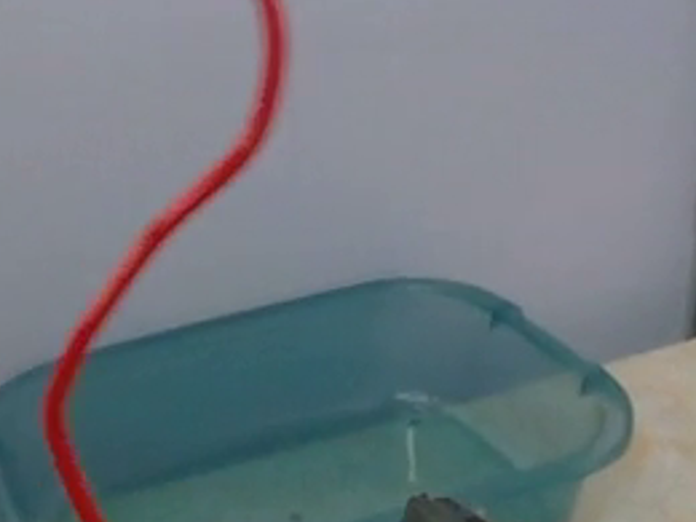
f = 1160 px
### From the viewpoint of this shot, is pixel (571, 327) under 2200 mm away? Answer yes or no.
yes

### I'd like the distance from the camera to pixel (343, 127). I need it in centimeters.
78.3

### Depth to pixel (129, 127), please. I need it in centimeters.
71.7

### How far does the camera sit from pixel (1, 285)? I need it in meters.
0.717

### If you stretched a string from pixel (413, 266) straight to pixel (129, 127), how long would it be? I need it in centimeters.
24.0

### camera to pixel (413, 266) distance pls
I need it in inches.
33.4

